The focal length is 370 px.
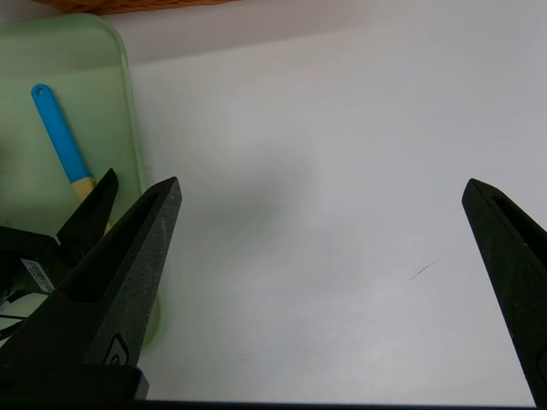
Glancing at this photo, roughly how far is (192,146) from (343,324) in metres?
0.18

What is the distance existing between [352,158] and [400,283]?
0.11 meters

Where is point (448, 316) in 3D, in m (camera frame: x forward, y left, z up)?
(0.281, -0.137, -0.087)

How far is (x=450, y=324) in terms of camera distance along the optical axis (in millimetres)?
280

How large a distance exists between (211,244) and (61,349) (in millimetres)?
225

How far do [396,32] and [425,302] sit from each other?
0.745 feet

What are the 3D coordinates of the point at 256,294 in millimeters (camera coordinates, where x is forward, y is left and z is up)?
(284, 13, -68)

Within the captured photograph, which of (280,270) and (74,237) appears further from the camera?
(280,270)

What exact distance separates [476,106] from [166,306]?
30.0 cm

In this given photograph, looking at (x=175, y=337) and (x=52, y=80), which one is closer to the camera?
(x=175, y=337)

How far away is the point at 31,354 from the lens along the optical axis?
63 millimetres

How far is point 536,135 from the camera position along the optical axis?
0.985ft

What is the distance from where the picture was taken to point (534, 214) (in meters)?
0.29

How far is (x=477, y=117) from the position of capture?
0.30 m

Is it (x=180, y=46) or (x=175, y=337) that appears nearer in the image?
(x=175, y=337)

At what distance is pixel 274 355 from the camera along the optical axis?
27.8cm

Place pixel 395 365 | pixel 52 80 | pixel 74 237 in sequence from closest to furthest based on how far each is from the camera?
pixel 74 237
pixel 395 365
pixel 52 80

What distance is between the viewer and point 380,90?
12.01 inches

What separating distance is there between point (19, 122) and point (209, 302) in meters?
0.21

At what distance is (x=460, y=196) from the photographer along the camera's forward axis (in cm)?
29.3

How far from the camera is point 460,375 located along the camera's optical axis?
275 mm

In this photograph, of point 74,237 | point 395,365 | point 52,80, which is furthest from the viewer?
point 52,80

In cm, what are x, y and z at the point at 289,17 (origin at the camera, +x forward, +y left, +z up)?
(31.4, -1.4, 16.0)
